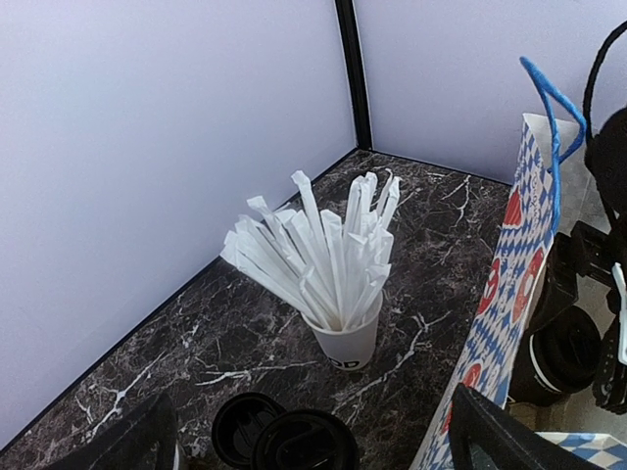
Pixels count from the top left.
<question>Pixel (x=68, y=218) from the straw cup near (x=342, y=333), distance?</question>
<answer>406 mm</answer>
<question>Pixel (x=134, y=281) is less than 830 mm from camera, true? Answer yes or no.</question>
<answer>Yes</answer>
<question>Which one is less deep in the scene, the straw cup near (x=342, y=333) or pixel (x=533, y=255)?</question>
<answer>Pixel (x=533, y=255)</answer>
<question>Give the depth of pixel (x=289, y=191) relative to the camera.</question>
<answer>743 mm</answer>
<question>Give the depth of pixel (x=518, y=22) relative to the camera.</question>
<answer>454 mm</answer>
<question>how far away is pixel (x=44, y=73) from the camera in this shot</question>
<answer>313 mm</answer>
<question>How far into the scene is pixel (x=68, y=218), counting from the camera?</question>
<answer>402 mm</answer>
